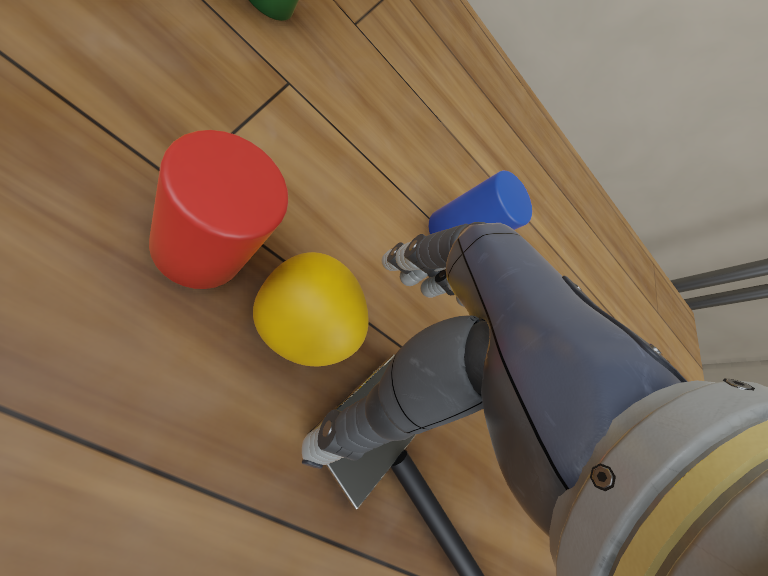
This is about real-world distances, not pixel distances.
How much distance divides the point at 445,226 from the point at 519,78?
44.9cm

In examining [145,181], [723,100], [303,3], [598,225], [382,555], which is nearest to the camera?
[145,181]

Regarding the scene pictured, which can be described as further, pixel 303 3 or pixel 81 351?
pixel 303 3

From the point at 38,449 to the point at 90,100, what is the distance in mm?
188

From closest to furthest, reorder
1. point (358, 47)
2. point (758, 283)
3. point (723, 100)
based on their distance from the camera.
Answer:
point (358, 47) → point (723, 100) → point (758, 283)

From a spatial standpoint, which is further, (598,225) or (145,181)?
(598,225)

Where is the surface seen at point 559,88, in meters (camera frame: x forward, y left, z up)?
(1.467, -0.756, 0.859)

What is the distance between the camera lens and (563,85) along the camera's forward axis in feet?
4.768

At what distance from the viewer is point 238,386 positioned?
0.205 m

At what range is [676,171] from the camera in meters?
1.554

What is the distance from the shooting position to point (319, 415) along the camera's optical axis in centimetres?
23.0

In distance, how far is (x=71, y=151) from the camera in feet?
0.613

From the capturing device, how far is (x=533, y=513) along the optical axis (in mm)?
72

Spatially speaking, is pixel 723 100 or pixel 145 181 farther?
pixel 723 100

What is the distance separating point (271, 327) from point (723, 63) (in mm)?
1850

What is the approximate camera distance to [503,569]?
0.288 meters

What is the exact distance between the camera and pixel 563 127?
5.186ft

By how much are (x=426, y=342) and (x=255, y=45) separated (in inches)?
11.89

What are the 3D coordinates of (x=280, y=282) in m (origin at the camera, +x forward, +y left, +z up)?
(0.183, 0.056, 0.003)

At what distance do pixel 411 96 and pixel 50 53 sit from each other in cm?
30.9

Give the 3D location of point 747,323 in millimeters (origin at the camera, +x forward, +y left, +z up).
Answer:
(2057, -2196, -214)

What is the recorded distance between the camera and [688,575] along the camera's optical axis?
44mm

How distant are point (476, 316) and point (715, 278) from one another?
205.6 cm
